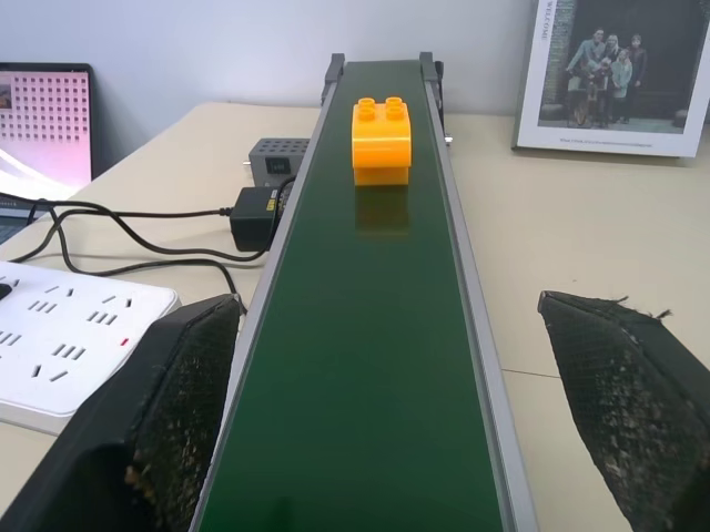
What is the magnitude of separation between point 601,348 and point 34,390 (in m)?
0.24

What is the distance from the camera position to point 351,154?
0.978 ft

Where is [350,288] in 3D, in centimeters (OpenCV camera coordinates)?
(-0.2, 0.9, 18.9)

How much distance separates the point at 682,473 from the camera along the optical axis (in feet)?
0.20

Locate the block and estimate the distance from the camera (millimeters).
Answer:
(382,141), 238 millimeters

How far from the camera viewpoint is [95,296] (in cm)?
26.2

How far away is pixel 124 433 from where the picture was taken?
0.182ft

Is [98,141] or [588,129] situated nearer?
[588,129]

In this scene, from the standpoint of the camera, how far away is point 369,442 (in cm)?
13.2

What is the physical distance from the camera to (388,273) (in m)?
0.20

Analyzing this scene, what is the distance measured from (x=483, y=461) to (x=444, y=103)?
0.50 meters

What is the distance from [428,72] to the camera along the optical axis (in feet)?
1.50

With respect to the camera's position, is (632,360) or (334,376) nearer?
(632,360)

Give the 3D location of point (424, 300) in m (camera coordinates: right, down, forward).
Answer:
(0.029, 0.014, 0.181)

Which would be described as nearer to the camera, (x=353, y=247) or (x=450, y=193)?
(x=353, y=247)

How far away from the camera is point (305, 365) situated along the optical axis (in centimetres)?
15.7

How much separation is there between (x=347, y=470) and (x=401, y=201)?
0.16 metres

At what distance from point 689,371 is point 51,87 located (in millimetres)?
860
